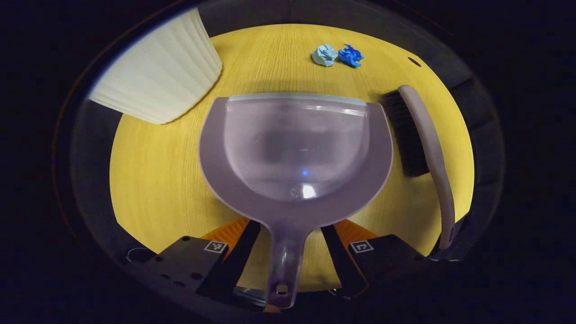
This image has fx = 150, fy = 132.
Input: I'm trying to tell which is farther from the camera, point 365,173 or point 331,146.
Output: point 331,146
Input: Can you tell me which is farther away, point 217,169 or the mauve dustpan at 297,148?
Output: the mauve dustpan at 297,148
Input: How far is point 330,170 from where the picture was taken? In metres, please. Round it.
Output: 0.15 m
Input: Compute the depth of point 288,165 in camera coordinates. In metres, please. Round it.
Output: 0.15 m
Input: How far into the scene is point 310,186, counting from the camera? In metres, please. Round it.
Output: 0.15 m
